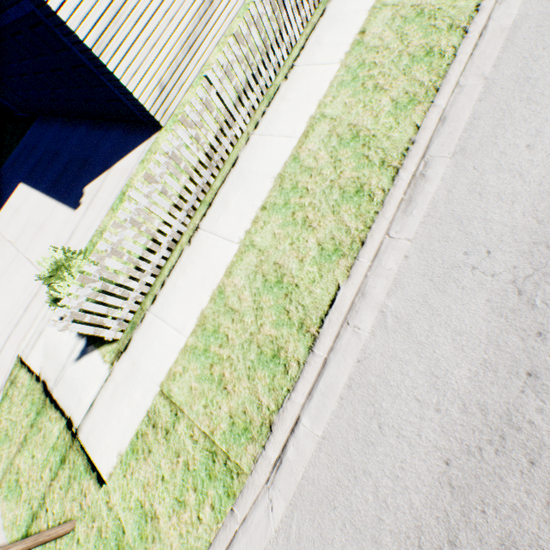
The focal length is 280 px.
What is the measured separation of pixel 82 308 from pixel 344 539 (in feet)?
16.3

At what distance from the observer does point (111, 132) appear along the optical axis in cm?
870

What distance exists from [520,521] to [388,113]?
5.10 meters

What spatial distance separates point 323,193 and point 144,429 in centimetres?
455

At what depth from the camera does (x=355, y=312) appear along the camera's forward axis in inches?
142

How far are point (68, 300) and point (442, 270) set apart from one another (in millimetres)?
5300

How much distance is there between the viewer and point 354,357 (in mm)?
3412

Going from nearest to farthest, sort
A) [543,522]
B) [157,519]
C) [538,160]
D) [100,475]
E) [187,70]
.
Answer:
1. [543,522]
2. [538,160]
3. [157,519]
4. [100,475]
5. [187,70]

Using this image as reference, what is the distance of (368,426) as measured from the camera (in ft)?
10.1

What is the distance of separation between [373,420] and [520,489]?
4.20 ft

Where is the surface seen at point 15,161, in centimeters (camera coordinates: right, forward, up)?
(-1111, 1176, 483)

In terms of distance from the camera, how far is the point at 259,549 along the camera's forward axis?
310 cm

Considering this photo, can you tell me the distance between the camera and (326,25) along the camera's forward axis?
5855 mm

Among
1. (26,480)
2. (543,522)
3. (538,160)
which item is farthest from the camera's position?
(26,480)

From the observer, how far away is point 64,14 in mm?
5223

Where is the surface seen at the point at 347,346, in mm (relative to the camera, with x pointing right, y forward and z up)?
(921, 3488, -910)

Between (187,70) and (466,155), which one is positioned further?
(187,70)

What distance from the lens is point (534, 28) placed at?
395cm

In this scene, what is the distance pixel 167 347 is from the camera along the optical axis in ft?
15.0

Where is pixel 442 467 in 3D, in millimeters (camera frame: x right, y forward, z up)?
(1648, 2711, -1893)

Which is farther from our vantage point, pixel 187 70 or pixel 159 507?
pixel 187 70

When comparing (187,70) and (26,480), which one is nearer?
(26,480)

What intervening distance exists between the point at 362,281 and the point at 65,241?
787cm
